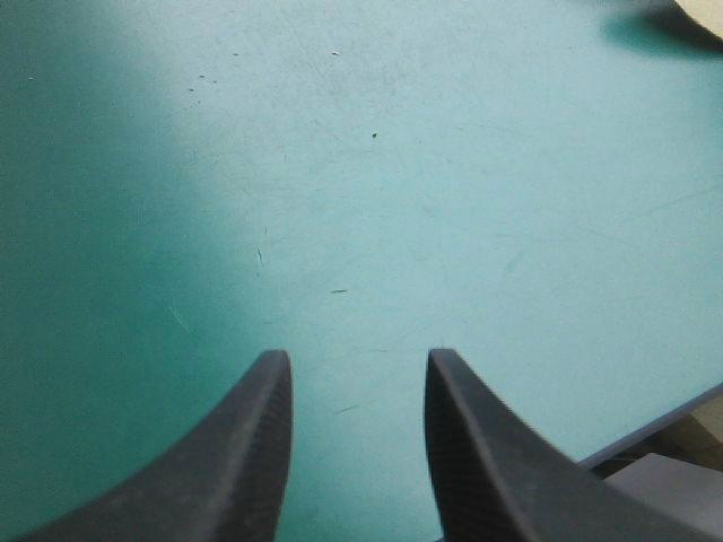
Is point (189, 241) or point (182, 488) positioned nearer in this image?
point (182, 488)

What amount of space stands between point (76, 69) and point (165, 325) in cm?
20.4

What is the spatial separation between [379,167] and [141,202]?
146mm

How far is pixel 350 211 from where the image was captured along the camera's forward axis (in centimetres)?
33.7

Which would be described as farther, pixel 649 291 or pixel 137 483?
pixel 649 291

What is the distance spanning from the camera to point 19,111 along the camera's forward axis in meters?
0.372

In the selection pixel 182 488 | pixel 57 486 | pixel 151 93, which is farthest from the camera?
pixel 151 93

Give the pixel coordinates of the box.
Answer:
[699, 8]

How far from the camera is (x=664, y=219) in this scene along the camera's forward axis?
0.336 meters

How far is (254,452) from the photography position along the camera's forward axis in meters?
0.083

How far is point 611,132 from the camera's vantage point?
364mm

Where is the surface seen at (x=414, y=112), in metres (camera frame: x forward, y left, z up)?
(0.372, -0.038, 0.087)

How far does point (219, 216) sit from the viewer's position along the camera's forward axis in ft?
1.103

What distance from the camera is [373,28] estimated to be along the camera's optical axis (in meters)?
0.407

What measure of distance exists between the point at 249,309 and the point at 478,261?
13.3 centimetres

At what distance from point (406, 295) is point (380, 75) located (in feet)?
0.537

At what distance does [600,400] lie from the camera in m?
0.289

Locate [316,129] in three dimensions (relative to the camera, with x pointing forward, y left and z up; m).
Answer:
(0.365, 0.027, 0.075)
